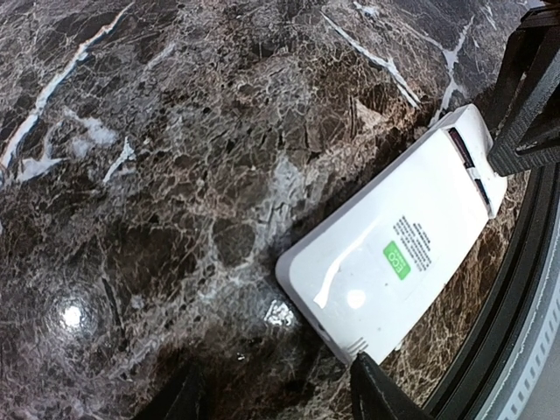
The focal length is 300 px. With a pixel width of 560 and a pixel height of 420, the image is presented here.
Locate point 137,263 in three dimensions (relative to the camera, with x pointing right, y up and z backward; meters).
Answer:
(-0.046, -0.018, -0.095)

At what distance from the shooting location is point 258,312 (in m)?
0.105

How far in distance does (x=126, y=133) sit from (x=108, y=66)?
0.033 meters

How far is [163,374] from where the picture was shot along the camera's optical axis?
0.092 metres

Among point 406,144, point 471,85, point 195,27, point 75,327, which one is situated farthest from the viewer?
point 471,85

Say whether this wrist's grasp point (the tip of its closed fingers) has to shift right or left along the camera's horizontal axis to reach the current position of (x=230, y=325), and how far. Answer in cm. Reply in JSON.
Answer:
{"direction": "left", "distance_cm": 1.7}

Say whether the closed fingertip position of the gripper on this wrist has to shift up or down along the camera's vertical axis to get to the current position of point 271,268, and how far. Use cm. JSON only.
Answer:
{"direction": "up", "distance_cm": 3.3}

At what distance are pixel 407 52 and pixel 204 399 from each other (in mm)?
203

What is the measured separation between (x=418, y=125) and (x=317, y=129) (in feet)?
0.202

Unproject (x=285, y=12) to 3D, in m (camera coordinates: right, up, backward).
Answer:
(0.007, 0.100, -0.128)

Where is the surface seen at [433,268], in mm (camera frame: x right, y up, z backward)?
(66, -23, -109)

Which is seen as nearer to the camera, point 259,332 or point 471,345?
point 259,332

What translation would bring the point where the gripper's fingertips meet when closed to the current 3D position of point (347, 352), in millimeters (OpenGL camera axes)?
(24, 5, -2)

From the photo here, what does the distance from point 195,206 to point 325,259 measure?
0.049 m

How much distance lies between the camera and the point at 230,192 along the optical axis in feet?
0.355

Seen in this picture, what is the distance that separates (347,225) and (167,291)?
0.066m

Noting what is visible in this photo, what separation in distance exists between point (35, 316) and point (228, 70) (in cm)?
12.3

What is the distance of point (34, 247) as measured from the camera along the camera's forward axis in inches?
3.33

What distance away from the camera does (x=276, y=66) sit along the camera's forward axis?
12.2 centimetres

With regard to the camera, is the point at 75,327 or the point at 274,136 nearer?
the point at 75,327

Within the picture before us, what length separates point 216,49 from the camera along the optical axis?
0.115 metres

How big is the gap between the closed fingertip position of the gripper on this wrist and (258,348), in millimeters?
13

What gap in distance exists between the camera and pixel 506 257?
151mm

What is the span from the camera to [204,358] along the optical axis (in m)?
0.097

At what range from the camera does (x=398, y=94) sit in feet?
0.459

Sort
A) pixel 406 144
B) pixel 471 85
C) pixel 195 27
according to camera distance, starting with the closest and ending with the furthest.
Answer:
pixel 195 27 → pixel 406 144 → pixel 471 85
